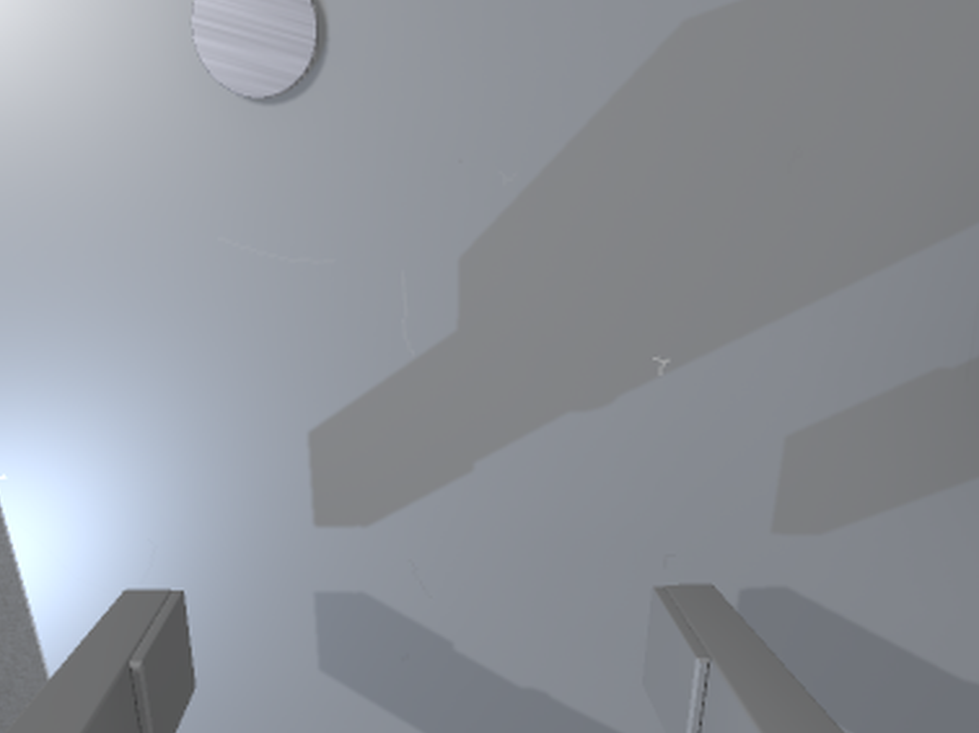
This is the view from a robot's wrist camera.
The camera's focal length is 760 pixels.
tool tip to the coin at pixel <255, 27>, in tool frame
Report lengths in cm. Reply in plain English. That's 2.7 centimeters to the left, 9.6 centimeters up and 2.9 centimeters forward.
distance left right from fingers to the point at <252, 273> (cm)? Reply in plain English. That's 3.0 centimeters to the left.
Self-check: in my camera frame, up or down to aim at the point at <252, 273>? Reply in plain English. That's a move up.
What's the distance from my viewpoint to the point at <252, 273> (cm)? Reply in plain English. Maybe 14.0 centimeters.
